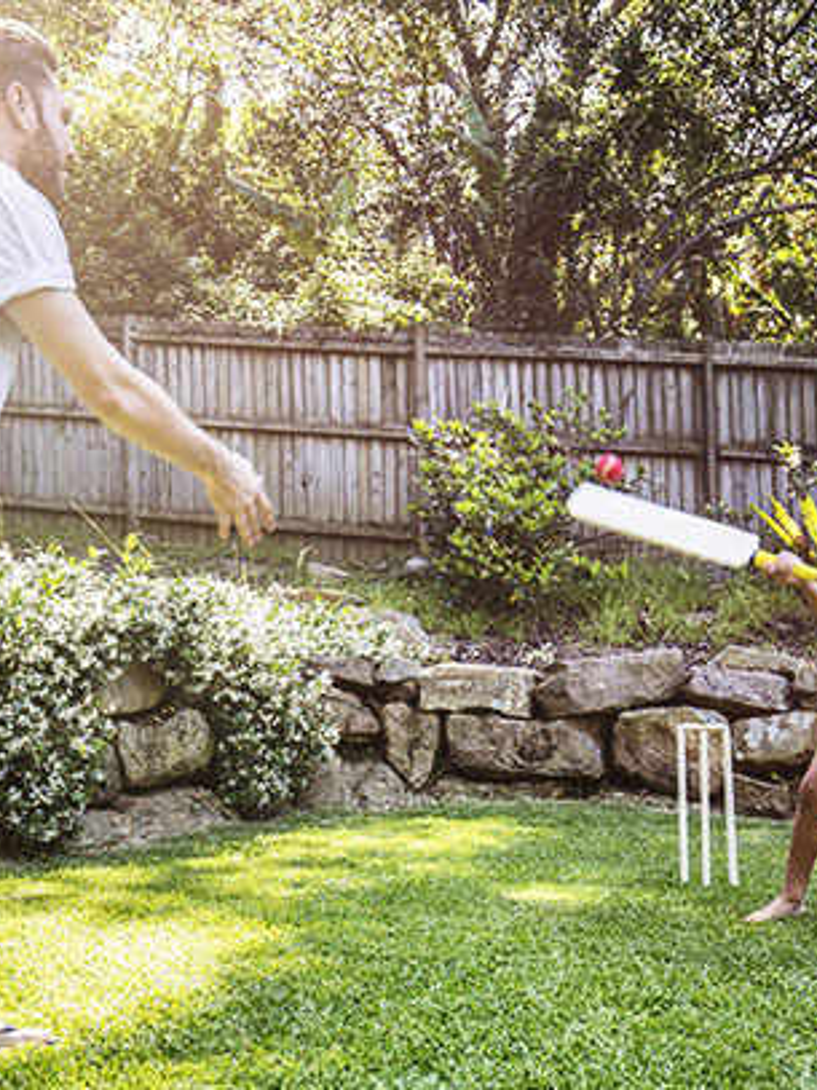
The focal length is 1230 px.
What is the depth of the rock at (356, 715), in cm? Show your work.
Edges: (343, 689), (343, 743)
True span ≈ 28.2 cm
Apparent span = 743 - 689 = 54 px
Distance = focal length · true span / apparent span = 1230 · 28.2 / 54 = 642.3 cm
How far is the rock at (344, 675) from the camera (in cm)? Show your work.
Edges: (311, 662), (376, 679)
True span ≈ 35.7 cm
Apparent span = √((376 - 311)² + (679 - 662)²) = 67 px
Distance = focal length · true span / apparent span = 1230 · 35.7 / 67 = 655.4 cm
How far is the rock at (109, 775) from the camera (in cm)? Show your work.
Edges: (116, 743), (101, 807)
True span ≈ 28.0 cm
Apparent span = √((116 - 101)² + (807 - 743)²) = 66 px
Distance = focal length · true span / apparent span = 1230 · 28.0 / 66 = 521.8 cm
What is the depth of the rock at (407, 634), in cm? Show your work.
Edges: (390, 609), (432, 658)
True span ≈ 38.6 cm
Apparent span = √((432 - 390)² + (658 - 609)²) = 65 px
Distance = focal length · true span / apparent span = 1230 · 38.6 / 65 = 730.4 cm
